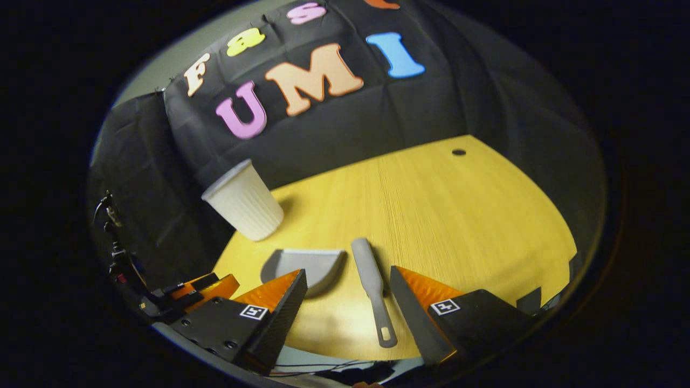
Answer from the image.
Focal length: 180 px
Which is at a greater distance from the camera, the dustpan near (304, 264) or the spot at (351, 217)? the spot at (351, 217)
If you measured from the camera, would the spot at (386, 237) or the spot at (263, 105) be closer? the spot at (386, 237)
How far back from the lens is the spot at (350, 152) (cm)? about 75.6 cm
